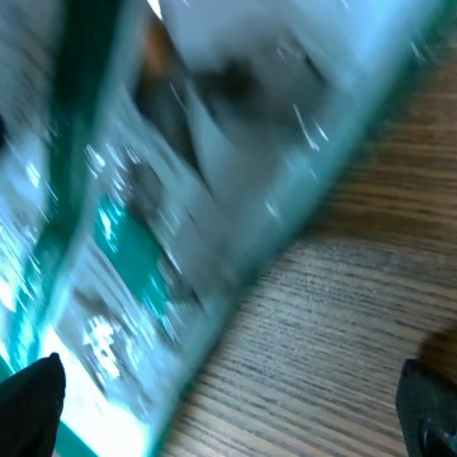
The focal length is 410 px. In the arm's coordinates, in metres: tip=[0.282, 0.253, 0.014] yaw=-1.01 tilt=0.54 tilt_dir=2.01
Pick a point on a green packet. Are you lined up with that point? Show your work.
Green packet: pixel (191, 108)
Spot straight below the gripper: (277, 324)
Gap right in the picture ≈ -0.026 m
Gap up in the picture ≈ 0.056 m
Picture right, in the arm's axes = (cos(yaw), sin(yaw)) = (cos(-1.01), sin(-1.01)) = (0.532, -0.847)
Picture up, in the arm's axes = (-sin(yaw), cos(yaw)) = (0.847, 0.532)
Move = gap right * picture right + gap up * picture up = -0.026 * (0.532, -0.847) + 0.056 * (0.847, 0.532) = (0.034, 0.052) m
New position = tip + move = (0.282, 0.253) + (0.034, 0.052) = (0.316, 0.305) m
Length of the move = sqrt(0.034^2 + 0.052^2) = 0.062 m
Lined up (within 0.02 m)? 0.062 >= 0.02, so no
